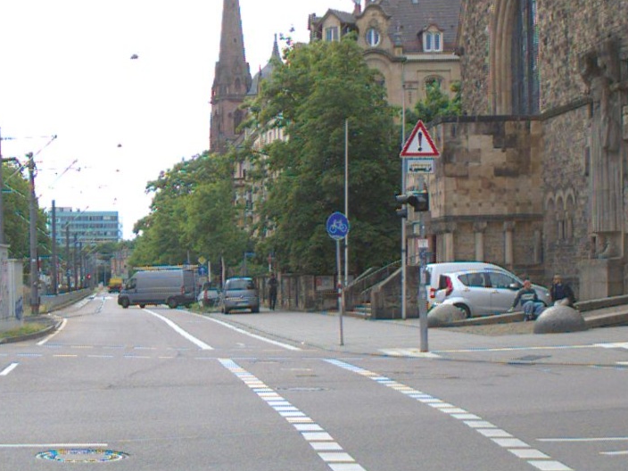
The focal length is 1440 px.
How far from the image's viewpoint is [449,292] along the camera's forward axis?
44486 millimetres

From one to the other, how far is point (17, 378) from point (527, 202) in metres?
34.1

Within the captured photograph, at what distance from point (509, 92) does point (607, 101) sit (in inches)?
557

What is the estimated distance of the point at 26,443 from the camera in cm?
1255

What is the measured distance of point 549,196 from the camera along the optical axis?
172 feet

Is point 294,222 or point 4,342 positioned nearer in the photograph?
point 4,342

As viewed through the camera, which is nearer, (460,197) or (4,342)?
(4,342)

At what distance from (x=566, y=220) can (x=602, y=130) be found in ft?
22.2

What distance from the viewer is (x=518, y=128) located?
52.9 metres

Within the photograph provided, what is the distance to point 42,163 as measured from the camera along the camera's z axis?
6978cm

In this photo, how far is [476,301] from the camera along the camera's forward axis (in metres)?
44.4

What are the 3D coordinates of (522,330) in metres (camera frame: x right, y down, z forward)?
(5.18, 2.28, 36.79)

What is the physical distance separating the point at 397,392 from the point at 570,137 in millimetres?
32679

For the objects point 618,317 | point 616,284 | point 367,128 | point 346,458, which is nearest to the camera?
point 346,458

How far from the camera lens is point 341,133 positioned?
217ft

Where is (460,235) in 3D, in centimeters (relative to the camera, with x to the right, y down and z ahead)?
(527, 2, 5294)

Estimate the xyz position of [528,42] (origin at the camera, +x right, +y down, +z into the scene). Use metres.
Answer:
(8.21, -7.08, 56.83)

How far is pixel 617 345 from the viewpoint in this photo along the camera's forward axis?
100ft

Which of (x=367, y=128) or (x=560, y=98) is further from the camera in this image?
(x=367, y=128)

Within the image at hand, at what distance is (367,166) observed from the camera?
215ft

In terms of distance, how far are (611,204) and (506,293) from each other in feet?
14.0

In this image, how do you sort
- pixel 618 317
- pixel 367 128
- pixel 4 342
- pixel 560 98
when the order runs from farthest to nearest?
pixel 367 128 → pixel 560 98 → pixel 618 317 → pixel 4 342

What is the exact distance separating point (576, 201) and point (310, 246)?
18914mm
